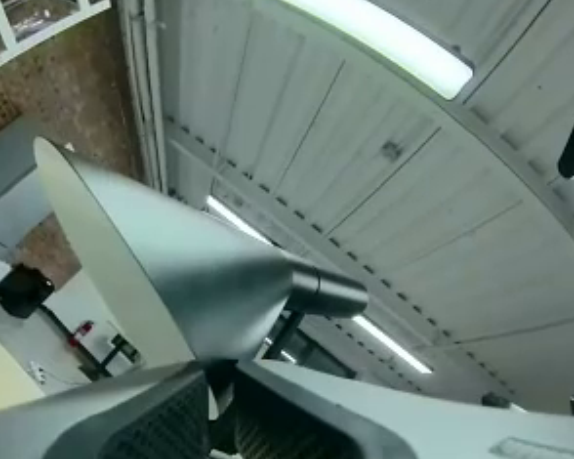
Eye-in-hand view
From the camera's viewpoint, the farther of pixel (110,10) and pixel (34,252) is pixel (34,252).
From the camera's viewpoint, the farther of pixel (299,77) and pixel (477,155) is pixel (299,77).
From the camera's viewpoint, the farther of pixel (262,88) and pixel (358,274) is pixel (358,274).
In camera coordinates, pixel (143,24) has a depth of 173 centimetres.
